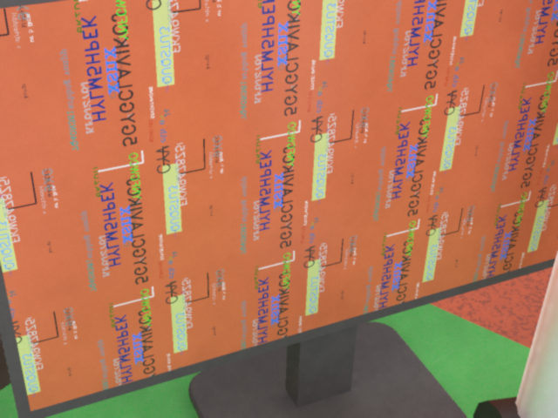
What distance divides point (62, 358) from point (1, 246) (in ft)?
0.358

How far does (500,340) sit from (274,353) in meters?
0.233

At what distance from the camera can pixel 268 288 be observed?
64.7cm

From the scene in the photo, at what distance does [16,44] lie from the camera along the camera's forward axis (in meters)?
0.466

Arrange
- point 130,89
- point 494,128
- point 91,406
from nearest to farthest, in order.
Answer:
point 130,89 → point 494,128 → point 91,406

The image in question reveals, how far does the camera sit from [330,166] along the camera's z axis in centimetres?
60.8

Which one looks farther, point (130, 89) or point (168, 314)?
point (168, 314)

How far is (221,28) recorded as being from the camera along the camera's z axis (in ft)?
1.684

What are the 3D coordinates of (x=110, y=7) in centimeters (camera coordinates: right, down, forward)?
(-9.6, -11.5, 47.7)

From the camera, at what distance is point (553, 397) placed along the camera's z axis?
50.4 cm

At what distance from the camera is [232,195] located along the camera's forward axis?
1.918 ft

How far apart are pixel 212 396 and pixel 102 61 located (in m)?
0.376

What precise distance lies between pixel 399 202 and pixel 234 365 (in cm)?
24.9

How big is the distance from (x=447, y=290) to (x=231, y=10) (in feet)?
1.147

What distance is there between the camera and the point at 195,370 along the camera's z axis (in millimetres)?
661

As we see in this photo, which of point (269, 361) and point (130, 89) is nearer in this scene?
point (130, 89)

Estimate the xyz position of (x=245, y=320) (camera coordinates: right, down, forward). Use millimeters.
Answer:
(-26, 87, 654)

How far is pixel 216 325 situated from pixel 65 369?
116mm

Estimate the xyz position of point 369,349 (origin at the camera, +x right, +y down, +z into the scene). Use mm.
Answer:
(88, 138, 820)

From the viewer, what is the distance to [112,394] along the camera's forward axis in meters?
0.637

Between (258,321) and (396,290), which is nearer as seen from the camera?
(258,321)

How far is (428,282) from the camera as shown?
0.723 m

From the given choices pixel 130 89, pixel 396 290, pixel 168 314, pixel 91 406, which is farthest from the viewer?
pixel 91 406
